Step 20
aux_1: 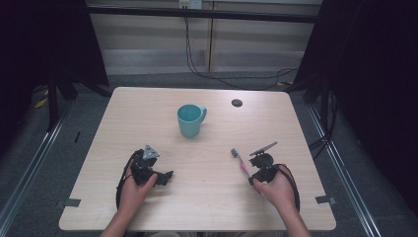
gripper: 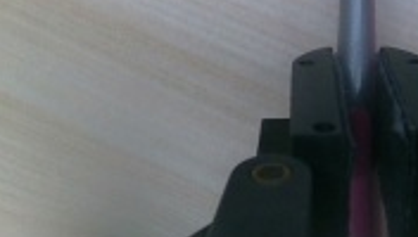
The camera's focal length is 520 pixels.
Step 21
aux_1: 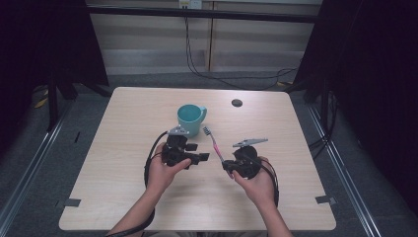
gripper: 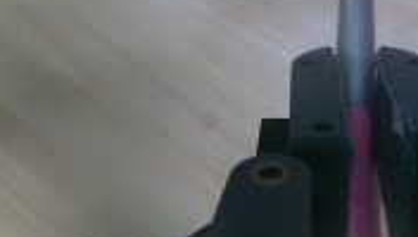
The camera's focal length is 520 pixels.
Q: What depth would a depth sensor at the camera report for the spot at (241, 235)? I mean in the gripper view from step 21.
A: 2.4 in.
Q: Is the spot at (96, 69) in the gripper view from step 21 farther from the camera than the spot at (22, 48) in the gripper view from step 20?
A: Yes.
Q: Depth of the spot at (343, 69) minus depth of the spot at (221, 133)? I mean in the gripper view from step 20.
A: -1.6 in.
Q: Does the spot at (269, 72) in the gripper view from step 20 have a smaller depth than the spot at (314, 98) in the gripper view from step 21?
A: No.
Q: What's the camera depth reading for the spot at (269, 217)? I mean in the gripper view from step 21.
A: 2.5 in.
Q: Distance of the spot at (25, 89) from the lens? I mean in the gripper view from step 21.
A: 9.3 in.
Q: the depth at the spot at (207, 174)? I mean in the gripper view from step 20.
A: 5.2 in.
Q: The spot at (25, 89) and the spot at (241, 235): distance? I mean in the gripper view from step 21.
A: 7.7 in.
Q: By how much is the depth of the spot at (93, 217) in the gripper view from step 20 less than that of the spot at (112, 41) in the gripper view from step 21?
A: 3.3 in.
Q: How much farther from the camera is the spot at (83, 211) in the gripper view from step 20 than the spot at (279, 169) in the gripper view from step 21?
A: 2.8 in.
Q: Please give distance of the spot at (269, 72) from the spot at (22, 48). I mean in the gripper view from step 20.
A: 2.5 in.
